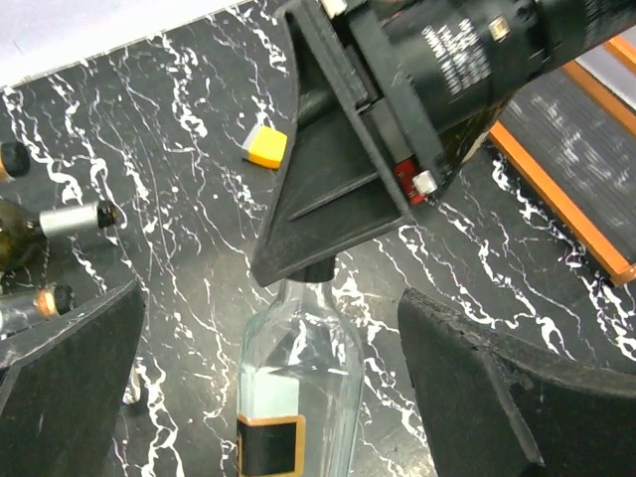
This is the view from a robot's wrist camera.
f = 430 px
Left/right direction to push the white label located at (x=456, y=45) to the small yellow block located at (x=262, y=148): left.
the white label is the destination; in depth from the camera, the small yellow block located at (x=262, y=148) goes closer
